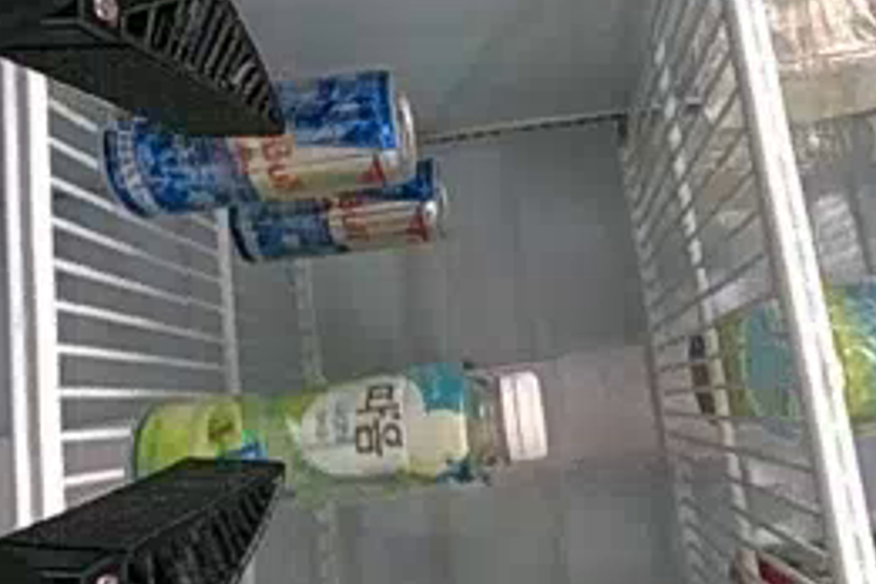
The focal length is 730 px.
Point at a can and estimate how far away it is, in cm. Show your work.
Location: (391, 216)
Endpoints: (239, 248), (444, 196)
Size in pixels = √((444 - 239)² + (248 - 196)²) = 211 px
Actual size ≈ 13.4 cm
Distance = focal length × actual size / size in pixels = 730 × 13.4 / 211 = 46.4 cm
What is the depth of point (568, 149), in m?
0.633
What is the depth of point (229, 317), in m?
0.428
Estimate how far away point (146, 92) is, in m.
0.143
